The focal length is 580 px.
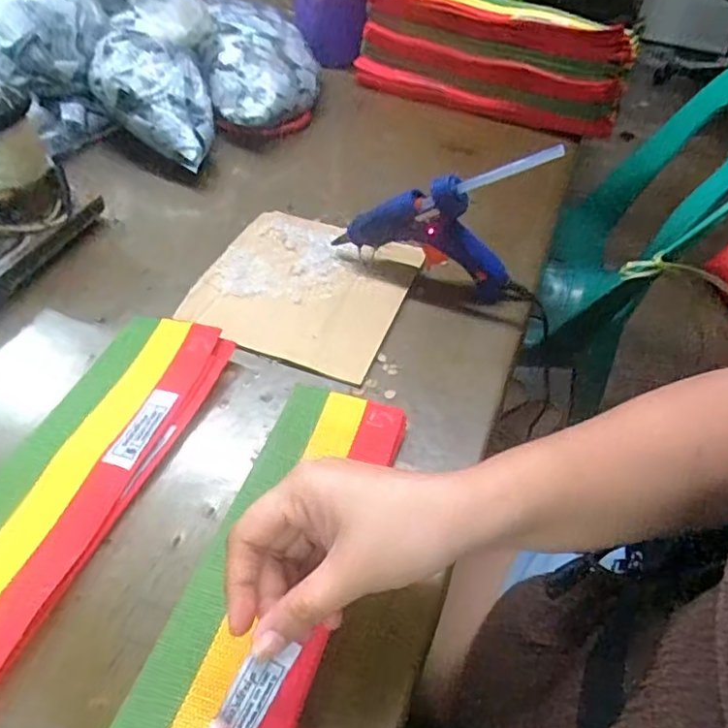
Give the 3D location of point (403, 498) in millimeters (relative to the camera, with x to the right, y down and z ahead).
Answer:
(18, 61, 264)

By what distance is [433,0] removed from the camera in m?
0.648

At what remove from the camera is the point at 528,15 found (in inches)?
23.45

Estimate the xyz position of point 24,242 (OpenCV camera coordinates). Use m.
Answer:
(-0.270, -0.097, 0.479)

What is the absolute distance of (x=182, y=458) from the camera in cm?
38.2

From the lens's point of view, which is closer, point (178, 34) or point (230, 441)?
point (230, 441)

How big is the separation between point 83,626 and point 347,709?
0.145m

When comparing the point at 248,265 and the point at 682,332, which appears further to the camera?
the point at 682,332

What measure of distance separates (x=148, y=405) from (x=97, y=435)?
36 millimetres

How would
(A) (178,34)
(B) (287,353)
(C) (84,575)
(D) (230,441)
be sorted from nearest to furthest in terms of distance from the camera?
(C) (84,575), (D) (230,441), (B) (287,353), (A) (178,34)

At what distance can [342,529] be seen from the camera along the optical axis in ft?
0.851

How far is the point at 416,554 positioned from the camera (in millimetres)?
261

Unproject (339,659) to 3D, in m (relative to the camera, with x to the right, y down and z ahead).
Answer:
(-0.012, 0.150, 0.301)

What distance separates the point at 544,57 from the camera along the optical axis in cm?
60.4

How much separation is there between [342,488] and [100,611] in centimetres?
16.3

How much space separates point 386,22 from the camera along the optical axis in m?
0.694

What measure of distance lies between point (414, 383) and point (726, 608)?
9.69 inches

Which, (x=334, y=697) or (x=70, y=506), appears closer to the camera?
(x=334, y=697)

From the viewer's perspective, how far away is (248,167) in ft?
2.164

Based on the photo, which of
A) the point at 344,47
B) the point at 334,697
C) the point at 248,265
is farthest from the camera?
the point at 344,47

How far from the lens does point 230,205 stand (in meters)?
0.677

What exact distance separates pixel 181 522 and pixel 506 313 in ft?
0.951

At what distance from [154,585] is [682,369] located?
1.490 meters
